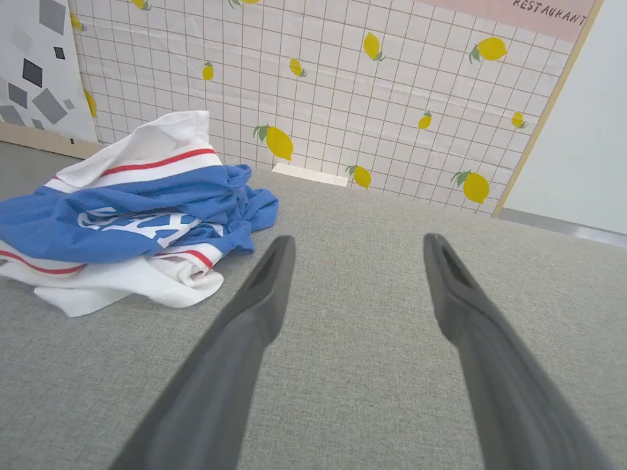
sensor-to-point [339, 328] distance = 239 mm
camera-to-point [366, 264] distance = 298 mm
closest between point [75, 329] and point [445, 198] = point [75, 329]
depth at point [269, 89] = 861 mm
sensor-to-point [144, 330] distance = 225 mm
depth of point [567, 54] = 674 mm
